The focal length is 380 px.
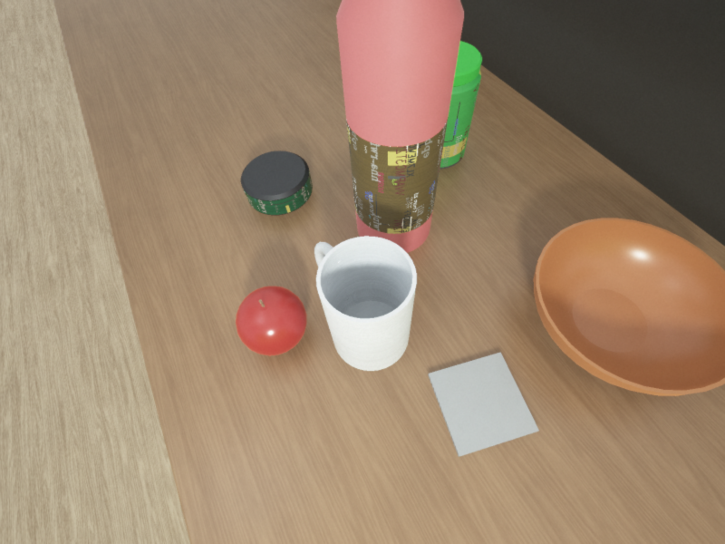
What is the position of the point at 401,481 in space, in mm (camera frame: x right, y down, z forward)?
(32, 175, 321)

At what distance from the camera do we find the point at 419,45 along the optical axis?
0.797 ft

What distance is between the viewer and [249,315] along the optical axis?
1.125ft

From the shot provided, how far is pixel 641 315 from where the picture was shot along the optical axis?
0.382 metres

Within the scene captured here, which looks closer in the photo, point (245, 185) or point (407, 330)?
point (407, 330)

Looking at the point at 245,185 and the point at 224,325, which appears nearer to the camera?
the point at 224,325

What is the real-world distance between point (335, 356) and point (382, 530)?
0.149 m

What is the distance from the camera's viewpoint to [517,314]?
394mm

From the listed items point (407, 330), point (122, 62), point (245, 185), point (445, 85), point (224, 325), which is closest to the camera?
point (445, 85)

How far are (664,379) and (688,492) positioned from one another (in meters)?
0.087

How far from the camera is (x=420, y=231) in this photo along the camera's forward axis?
0.420 metres

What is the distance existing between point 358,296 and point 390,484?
0.563 feet

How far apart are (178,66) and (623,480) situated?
0.833m

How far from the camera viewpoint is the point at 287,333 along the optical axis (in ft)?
1.135

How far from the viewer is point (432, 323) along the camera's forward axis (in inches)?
15.51

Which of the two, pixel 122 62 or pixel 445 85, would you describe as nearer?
pixel 445 85

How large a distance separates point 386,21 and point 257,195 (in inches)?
10.45

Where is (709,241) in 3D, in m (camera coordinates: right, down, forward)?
(0.387, -0.034, 0.429)

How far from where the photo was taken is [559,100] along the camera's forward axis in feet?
2.446

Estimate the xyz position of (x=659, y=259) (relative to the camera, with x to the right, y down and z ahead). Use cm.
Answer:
(29.9, -1.2, 38.6)

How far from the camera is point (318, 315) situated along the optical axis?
0.405 meters

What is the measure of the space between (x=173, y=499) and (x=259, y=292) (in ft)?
2.998

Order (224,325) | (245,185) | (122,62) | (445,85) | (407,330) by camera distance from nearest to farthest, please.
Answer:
(445,85), (407,330), (224,325), (245,185), (122,62)
